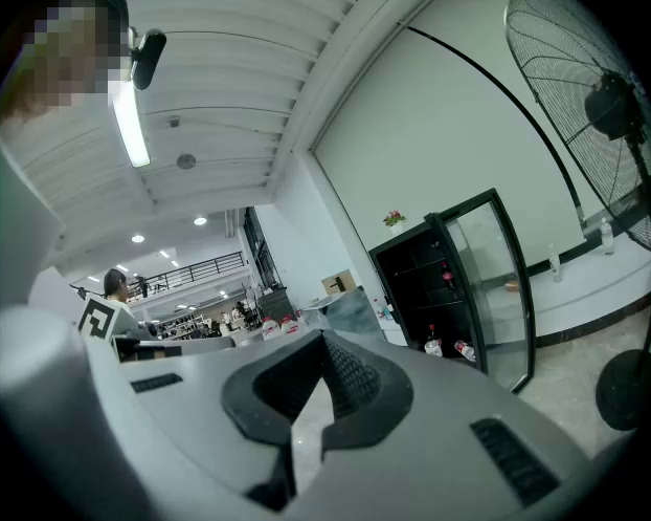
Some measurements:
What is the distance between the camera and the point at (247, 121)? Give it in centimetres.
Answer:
132.8 cm
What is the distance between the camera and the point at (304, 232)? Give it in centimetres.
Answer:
212.2 cm
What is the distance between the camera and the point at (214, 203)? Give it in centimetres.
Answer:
214.1 cm
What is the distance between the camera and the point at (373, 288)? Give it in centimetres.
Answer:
159.2 cm
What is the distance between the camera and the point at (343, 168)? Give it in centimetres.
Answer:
154.4 cm
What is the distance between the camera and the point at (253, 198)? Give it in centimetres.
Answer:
249.1 cm
